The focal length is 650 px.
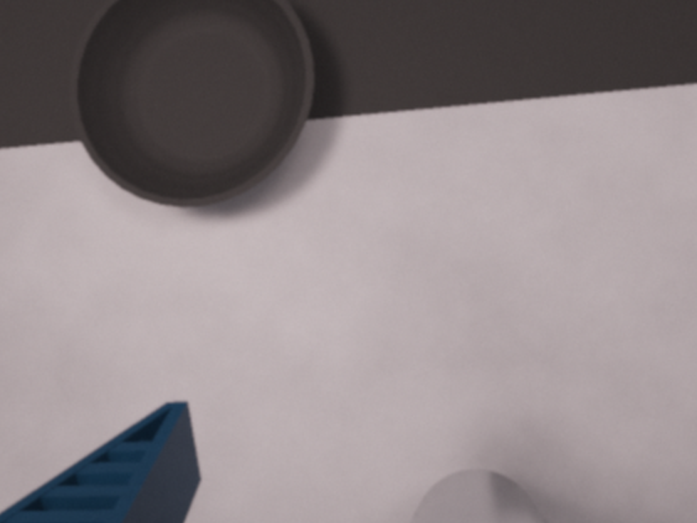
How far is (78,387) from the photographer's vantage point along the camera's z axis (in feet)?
0.854

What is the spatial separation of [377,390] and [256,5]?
0.151 m

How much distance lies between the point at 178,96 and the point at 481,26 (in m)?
0.120

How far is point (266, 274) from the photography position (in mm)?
250

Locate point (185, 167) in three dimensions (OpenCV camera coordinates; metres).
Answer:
(-0.062, -0.036, 0.254)

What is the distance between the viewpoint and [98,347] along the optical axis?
10.24 inches

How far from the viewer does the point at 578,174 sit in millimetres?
232

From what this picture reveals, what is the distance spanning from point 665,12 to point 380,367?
0.558ft

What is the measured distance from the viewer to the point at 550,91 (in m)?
0.236

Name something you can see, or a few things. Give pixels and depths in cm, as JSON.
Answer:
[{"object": "bowl", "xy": [192, 83], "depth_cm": 25.6}]

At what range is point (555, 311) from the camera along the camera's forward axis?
23.1 cm

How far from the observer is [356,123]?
248 millimetres

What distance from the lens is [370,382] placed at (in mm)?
241

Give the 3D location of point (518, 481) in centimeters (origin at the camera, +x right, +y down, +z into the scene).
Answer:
(6.1, 7.9, 23.0)
